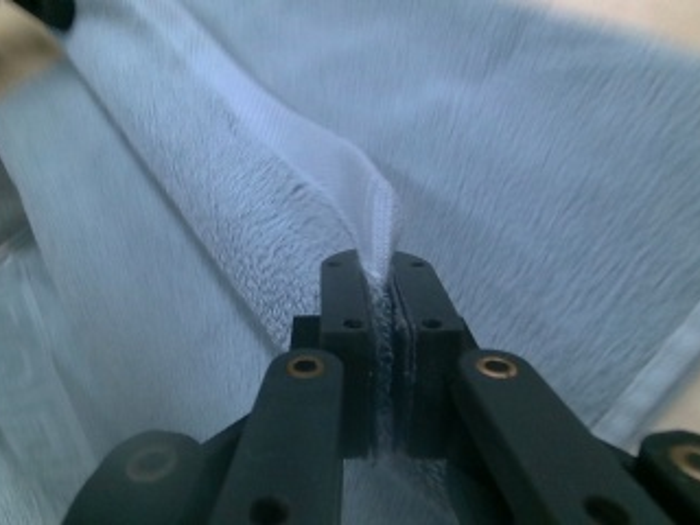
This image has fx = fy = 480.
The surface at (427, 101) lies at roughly 198 millimetres from the camera.
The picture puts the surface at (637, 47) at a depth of 182 millimetres.
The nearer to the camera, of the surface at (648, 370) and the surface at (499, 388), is the surface at (499, 388).
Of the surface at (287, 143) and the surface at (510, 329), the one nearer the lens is the surface at (510, 329).
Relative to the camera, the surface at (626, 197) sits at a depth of 157 millimetres.
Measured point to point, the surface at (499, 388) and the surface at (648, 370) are 73 millimetres apart.
